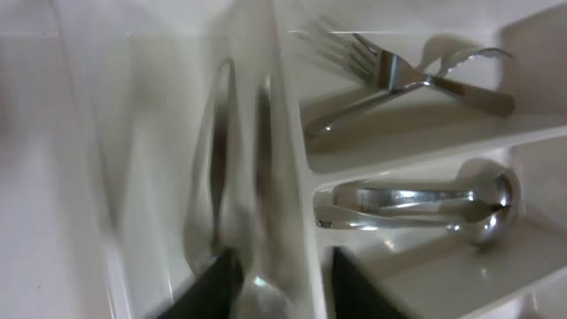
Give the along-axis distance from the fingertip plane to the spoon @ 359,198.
9.5 centimeters.
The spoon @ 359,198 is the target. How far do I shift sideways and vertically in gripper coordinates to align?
Right 5.2 centimeters, down 3.8 centimeters.
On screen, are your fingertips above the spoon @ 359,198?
No.
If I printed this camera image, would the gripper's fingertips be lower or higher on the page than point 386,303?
Higher.
